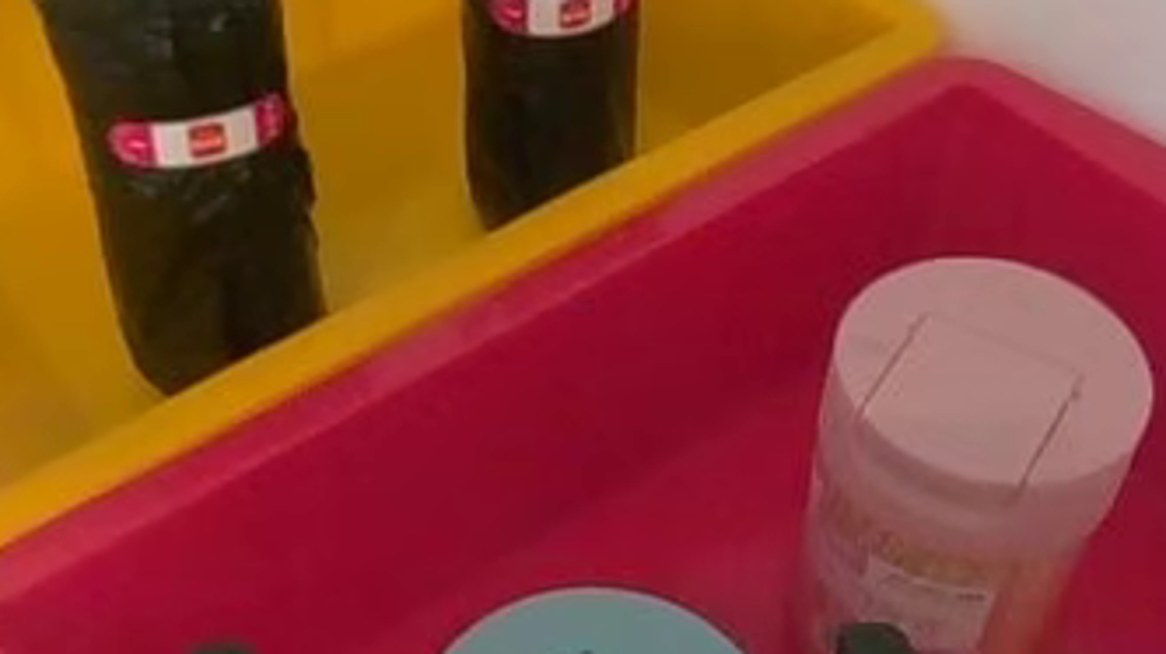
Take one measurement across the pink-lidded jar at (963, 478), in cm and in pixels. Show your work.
Physical span ≈ 4.5 cm
Opposite edges: (822, 413), (1089, 536)
Span in pixels = √((1089 − 822)² + (536 − 413)²) = 294 px
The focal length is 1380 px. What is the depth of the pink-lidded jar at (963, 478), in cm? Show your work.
Depth = focal length × physical span ÷ span in pixels = 1380 × 4.5 ÷ 294 = 21.1 cm
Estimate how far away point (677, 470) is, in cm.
30.3
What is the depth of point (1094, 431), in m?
0.207
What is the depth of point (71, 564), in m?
0.216
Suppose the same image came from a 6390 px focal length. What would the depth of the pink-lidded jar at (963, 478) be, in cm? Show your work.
Depth = focal length × physical span ÷ span in pixels = 6390 × 4.5 ÷ 294 = 97.8 cm
